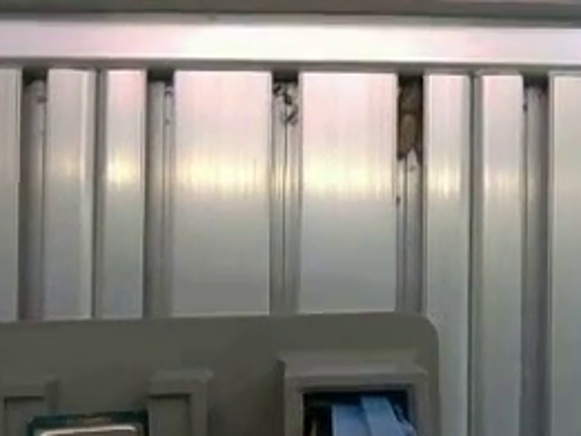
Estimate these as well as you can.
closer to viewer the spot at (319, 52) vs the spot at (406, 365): spot at (406, 365)
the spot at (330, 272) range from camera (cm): 28.1
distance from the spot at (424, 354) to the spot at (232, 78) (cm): 10.6
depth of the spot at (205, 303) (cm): 28.0
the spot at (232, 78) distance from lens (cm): 28.6
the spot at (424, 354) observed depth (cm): 27.1
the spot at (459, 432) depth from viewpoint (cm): 27.6
